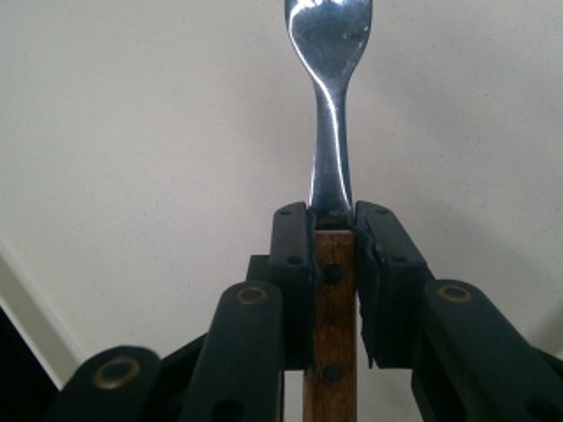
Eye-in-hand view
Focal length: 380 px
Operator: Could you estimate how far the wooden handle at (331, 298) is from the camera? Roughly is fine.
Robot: ~9 centimetres
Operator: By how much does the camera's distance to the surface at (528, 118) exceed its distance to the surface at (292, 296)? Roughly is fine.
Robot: ~6 centimetres
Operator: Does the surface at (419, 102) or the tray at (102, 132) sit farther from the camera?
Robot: the tray at (102, 132)
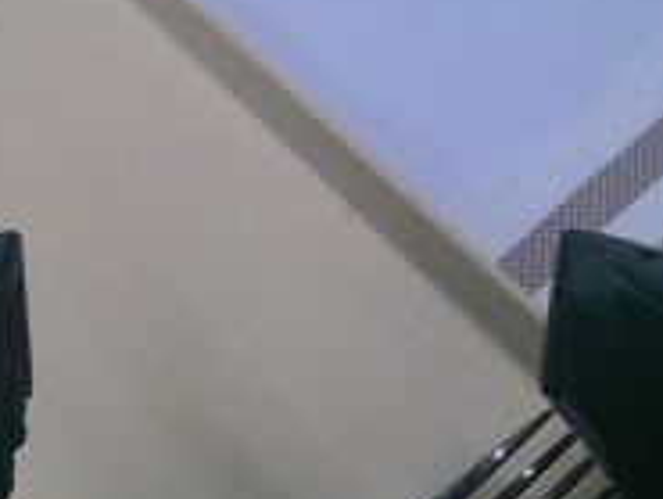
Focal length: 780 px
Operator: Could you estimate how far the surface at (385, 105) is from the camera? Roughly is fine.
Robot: ~22 centimetres
